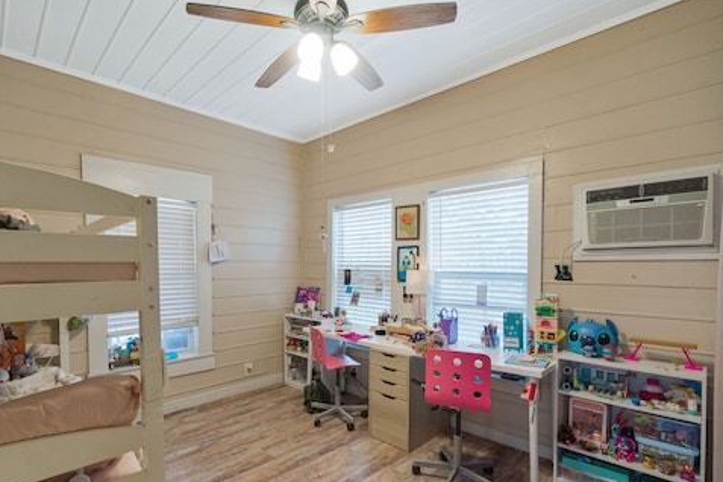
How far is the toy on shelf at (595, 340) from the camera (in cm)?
216.8
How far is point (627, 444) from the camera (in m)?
1.996
